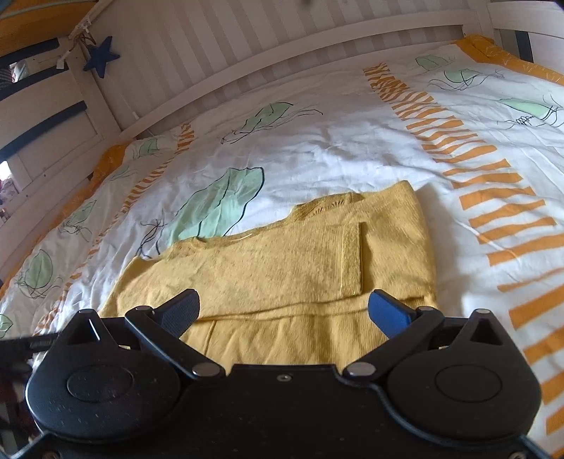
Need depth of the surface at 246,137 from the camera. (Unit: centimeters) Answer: 72.4 centimeters
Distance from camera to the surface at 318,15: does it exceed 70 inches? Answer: no
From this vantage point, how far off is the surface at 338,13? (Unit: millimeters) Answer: 759 millimeters
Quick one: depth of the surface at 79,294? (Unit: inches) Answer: 16.2 inches
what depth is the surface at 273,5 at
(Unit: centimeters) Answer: 76.9 centimeters
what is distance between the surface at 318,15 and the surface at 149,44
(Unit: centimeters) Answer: 79.0 centimeters
